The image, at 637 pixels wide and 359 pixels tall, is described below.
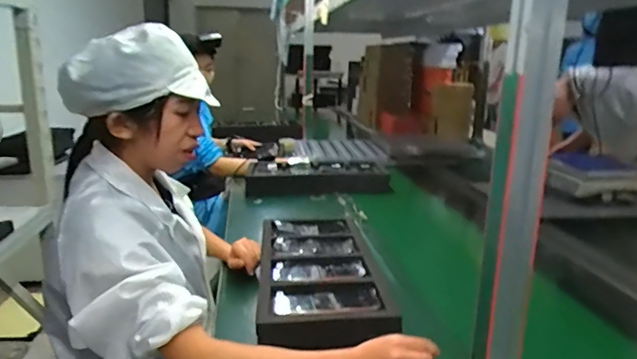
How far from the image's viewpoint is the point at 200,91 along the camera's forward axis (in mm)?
763

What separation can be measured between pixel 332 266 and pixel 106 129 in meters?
0.46

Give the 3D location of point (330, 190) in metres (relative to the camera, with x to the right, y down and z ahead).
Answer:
(0.040, 0.037, 1.577)

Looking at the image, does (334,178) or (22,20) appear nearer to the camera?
(22,20)

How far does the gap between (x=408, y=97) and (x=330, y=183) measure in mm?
1418

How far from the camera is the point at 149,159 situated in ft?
2.62

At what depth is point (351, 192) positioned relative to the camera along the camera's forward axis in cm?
159.9

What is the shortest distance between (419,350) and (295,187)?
1.02m

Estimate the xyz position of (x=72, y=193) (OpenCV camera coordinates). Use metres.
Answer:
(-0.369, 0.021, 0.718)

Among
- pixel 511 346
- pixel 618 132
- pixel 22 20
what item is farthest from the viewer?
pixel 618 132

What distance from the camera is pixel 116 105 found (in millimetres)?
717

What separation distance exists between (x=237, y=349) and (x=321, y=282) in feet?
0.78

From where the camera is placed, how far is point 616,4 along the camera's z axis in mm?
1504

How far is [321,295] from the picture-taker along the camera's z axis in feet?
2.65

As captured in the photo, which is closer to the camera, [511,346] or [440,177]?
[511,346]

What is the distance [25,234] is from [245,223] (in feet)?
2.07

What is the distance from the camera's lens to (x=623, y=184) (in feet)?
4.74

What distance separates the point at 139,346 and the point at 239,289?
28.9 cm

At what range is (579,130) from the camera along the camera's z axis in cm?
219.1

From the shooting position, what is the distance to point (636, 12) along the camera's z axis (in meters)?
1.43

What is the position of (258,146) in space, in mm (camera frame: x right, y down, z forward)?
(-246, -133, 1955)

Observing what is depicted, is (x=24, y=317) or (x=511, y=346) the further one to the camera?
(x=24, y=317)

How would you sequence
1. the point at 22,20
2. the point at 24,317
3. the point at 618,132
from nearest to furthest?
the point at 22,20
the point at 618,132
the point at 24,317
